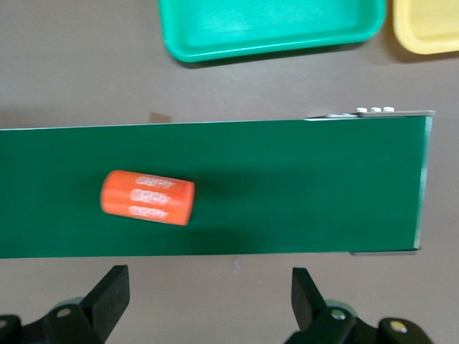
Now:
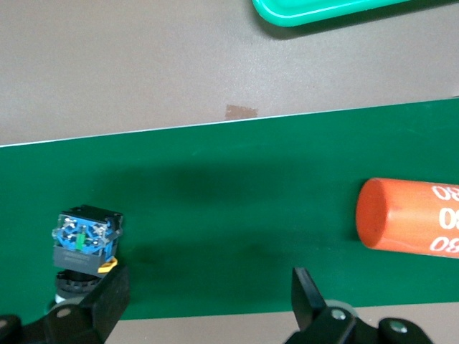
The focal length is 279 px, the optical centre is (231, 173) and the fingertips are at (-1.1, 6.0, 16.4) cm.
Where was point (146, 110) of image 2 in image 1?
[92, 111]
